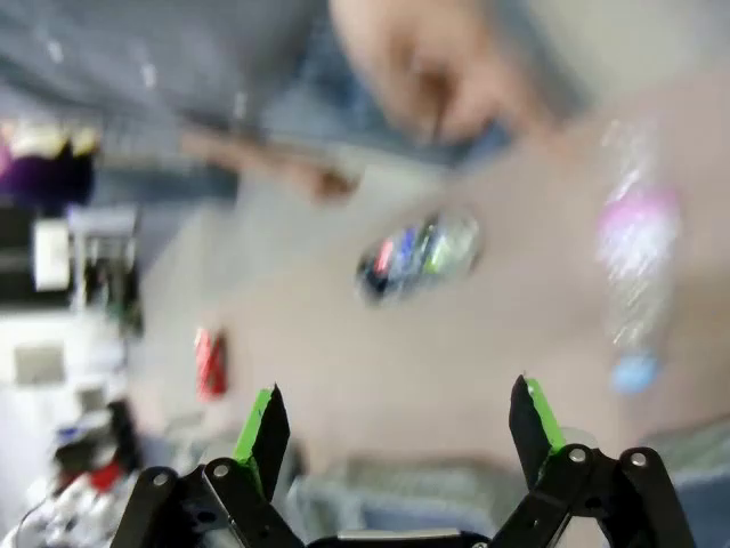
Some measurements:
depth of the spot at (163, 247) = 369.6 cm
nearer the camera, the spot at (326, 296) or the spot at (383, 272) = the spot at (383, 272)
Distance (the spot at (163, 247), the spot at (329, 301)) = 367.7 cm
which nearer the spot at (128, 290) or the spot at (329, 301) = the spot at (329, 301)
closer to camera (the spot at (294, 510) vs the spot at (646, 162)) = the spot at (646, 162)
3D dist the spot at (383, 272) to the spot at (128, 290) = 497.2 cm
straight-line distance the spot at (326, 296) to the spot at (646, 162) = 39.5 cm
